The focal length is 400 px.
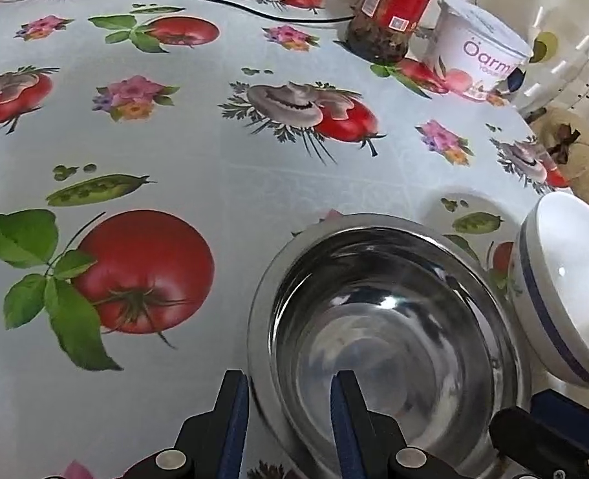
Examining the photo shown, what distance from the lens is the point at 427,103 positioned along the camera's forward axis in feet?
1.141

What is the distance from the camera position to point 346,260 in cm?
16.1

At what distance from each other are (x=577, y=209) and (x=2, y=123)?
363 mm

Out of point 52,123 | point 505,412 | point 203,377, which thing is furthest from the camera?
point 52,123

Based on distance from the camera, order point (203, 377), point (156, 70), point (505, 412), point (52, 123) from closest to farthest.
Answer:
point (505, 412), point (203, 377), point (52, 123), point (156, 70)

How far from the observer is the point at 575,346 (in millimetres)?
134

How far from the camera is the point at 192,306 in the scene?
171 mm

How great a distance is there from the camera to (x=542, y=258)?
0.149 metres

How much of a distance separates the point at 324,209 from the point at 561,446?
6.72 inches

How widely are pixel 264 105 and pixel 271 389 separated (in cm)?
21.3

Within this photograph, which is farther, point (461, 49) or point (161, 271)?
point (461, 49)

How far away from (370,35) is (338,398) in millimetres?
351

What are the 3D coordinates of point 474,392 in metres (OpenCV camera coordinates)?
(0.082, 0.067, 0.158)

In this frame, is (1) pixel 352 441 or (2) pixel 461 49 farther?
(2) pixel 461 49

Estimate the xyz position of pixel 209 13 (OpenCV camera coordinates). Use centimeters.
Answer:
(-8.3, -23.3, 35.2)

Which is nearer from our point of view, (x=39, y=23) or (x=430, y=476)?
(x=430, y=476)

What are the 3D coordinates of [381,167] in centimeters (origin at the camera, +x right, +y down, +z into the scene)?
(5.9, -5.0, 26.5)

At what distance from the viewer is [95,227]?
18.1cm

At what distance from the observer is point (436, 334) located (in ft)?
0.556

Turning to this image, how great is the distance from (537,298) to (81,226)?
0.217 metres

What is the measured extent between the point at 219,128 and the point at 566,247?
0.224 meters

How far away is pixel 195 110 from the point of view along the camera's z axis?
250 millimetres

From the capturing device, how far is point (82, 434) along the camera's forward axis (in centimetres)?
12.6
